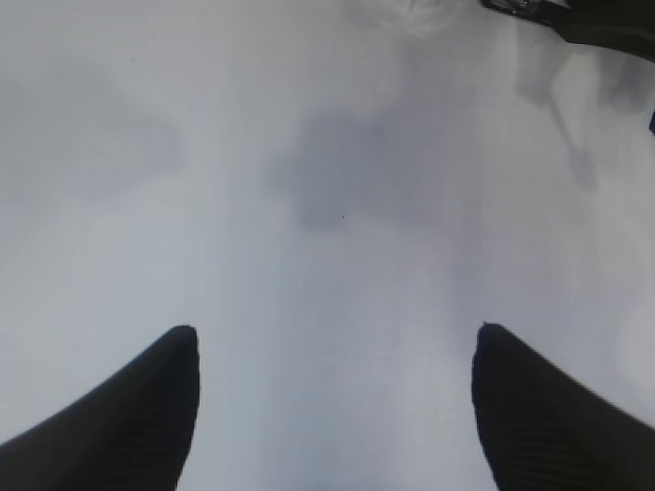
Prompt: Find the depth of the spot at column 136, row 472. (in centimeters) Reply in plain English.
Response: Along the camera's viewing axis, the spot at column 136, row 472 is 8.4 centimeters out.

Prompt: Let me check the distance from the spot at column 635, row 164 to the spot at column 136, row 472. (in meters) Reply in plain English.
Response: As the crow flies, the spot at column 635, row 164 to the spot at column 136, row 472 is 0.340 meters.

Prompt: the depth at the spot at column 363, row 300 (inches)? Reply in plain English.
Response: The spot at column 363, row 300 lies at roughly 11.1 inches from the camera.

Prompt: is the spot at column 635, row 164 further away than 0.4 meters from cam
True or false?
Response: false

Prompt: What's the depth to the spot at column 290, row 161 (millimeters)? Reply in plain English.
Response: In camera coordinates, the spot at column 290, row 161 has a depth of 270 millimeters.

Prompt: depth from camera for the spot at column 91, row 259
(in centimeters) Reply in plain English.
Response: The distance between the lens and the spot at column 91, row 259 is 24.7 centimeters.

